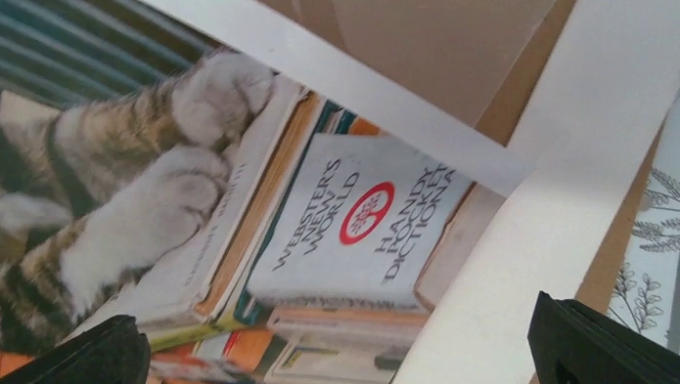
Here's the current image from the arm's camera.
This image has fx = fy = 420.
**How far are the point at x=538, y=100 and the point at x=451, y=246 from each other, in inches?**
2.9 inches

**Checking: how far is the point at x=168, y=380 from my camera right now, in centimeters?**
18.9 centimeters

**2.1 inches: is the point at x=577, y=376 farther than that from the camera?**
Yes

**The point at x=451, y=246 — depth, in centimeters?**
17.9 centimeters

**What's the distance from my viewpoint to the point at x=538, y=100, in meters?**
0.180 meters

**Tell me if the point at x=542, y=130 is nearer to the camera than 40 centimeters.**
Yes

